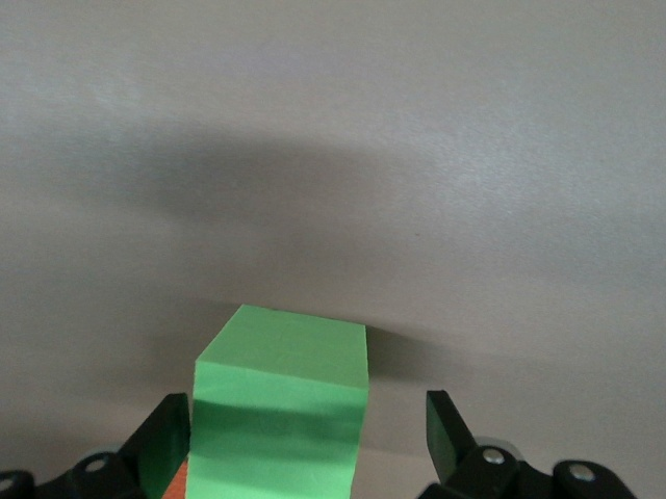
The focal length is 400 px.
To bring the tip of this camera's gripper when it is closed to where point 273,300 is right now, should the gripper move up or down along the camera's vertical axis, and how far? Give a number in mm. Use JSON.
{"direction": "up", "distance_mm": 36}

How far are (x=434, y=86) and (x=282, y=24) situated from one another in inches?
2.69

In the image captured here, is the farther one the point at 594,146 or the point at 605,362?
the point at 605,362

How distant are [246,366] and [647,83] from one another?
0.192 meters

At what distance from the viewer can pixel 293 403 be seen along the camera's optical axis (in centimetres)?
13.6

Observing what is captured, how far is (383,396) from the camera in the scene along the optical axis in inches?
7.87

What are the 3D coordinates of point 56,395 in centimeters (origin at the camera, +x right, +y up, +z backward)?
(-14.8, -7.7, -21.1)

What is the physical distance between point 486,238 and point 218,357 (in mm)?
123

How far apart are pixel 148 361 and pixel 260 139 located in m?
0.125

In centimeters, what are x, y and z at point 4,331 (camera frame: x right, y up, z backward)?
(-17.0, -4.1, -20.5)

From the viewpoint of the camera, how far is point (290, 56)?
169 millimetres

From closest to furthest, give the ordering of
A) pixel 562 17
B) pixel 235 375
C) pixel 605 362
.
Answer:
pixel 235 375
pixel 562 17
pixel 605 362

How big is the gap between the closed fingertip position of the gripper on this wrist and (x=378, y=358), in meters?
0.045

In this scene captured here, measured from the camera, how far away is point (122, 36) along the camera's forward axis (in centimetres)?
17.1

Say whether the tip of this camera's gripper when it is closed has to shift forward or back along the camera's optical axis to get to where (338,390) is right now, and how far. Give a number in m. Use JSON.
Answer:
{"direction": "back", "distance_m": 0.030}

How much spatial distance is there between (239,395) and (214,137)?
0.360 ft

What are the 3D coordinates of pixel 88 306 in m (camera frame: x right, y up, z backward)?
(-0.123, -0.027, -0.199)

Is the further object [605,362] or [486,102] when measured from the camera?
[605,362]

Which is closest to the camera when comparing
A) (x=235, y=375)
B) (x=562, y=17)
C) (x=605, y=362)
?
(x=235, y=375)

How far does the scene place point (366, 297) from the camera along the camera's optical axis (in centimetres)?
18.9

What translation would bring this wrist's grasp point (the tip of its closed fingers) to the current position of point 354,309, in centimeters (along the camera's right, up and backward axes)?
(2.0, 3.2, -2.7)

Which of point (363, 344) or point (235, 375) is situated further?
point (363, 344)

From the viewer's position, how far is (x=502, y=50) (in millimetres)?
163

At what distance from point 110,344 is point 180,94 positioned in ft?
0.421

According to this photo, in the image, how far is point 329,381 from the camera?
136 millimetres

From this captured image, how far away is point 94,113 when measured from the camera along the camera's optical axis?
0.179m

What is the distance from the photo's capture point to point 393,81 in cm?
16.8
